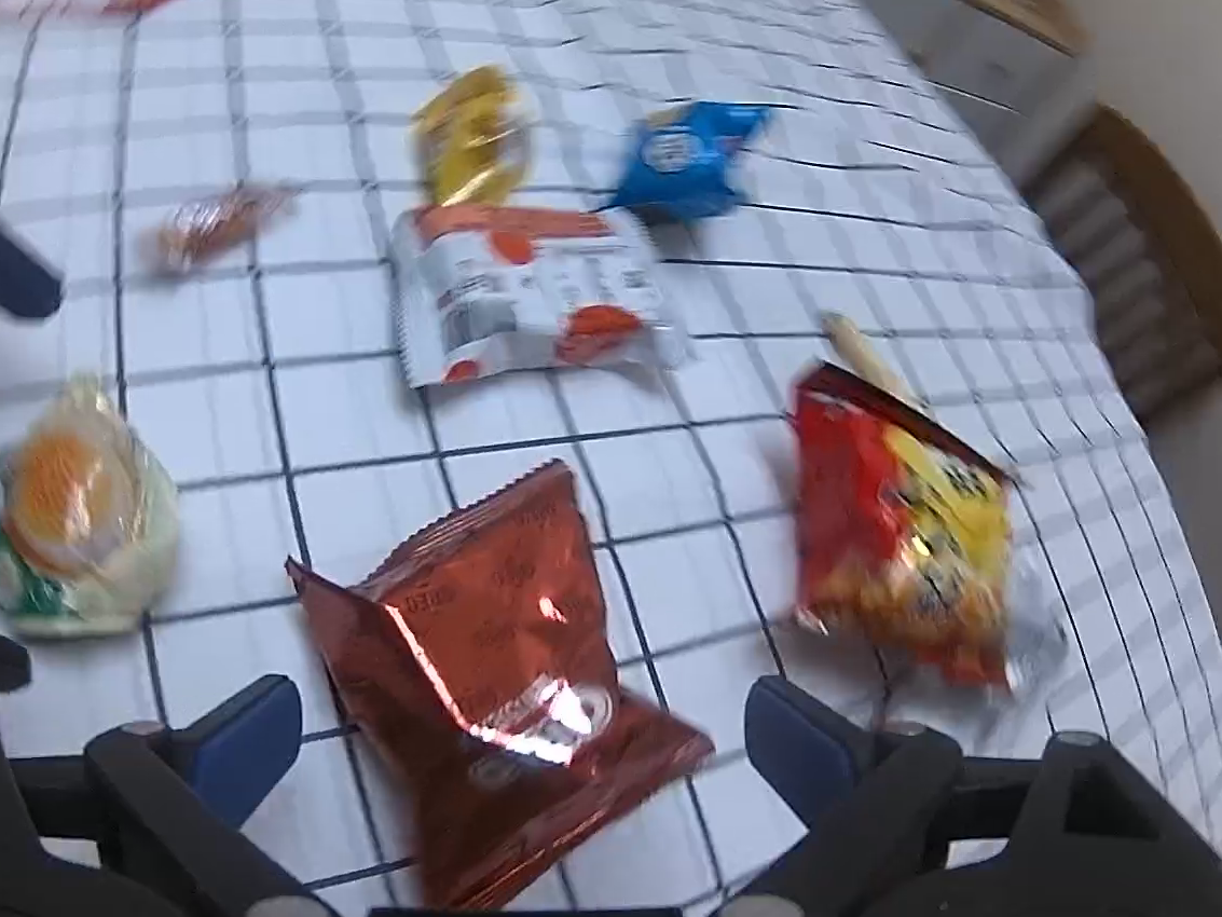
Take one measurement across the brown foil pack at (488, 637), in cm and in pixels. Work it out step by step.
True size ≈ 9.3 cm
Edges: (439, 520), (577, 844)
Size in the image = √((577 - 439)² + (844 - 520)²) = 352 px
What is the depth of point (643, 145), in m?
0.311
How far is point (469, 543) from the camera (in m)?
0.207
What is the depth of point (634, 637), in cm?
25.4
